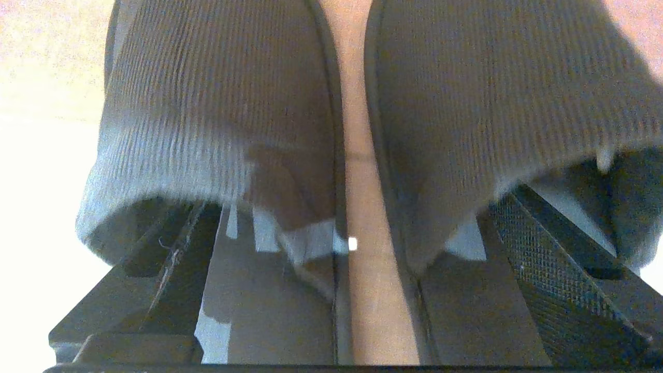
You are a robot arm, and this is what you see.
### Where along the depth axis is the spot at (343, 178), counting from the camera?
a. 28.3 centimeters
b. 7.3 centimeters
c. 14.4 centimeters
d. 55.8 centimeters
c

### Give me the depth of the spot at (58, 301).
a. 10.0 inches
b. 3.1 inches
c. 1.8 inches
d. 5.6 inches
d

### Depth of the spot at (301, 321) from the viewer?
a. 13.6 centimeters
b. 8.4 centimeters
a

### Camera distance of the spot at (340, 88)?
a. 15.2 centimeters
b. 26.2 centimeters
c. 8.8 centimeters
a

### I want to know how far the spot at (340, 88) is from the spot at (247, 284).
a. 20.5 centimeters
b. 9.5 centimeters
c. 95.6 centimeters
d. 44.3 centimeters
b

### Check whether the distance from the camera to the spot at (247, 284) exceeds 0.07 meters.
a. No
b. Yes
b

